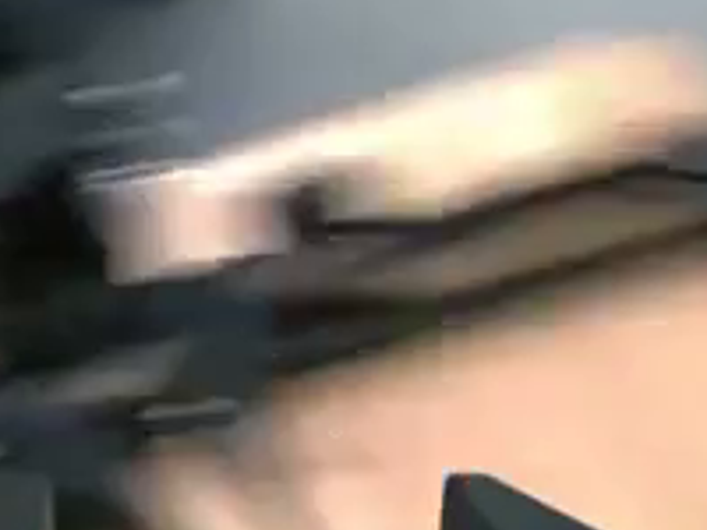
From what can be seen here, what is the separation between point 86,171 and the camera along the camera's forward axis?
0.291m

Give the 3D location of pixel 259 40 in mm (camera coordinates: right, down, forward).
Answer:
(-200, -457, 2375)

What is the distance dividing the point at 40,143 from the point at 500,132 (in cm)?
45.4

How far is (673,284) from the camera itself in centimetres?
60.6

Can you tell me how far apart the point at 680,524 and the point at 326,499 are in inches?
5.88

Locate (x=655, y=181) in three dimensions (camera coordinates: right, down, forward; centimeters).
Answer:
(15.3, -4.2, 63.6)

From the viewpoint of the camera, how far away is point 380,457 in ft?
1.776

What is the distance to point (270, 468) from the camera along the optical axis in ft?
1.780

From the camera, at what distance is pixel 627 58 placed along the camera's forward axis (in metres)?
0.746

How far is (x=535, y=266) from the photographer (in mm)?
601

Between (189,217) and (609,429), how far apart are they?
0.869 feet

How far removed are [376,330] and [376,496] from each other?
0.092 meters

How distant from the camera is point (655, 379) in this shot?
562 millimetres

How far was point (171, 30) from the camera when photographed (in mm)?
2430

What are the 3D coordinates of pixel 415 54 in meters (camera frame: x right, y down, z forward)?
(0.106, -0.400, 2.271)

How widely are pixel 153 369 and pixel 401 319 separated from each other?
286mm

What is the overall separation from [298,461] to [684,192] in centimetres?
24.7

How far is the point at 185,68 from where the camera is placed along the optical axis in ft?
7.628
